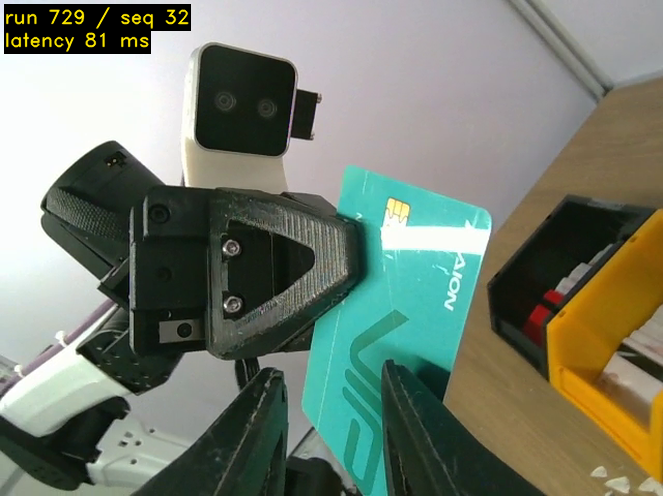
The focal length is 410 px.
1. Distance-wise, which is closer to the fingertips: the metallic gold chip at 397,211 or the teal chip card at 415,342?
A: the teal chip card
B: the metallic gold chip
A
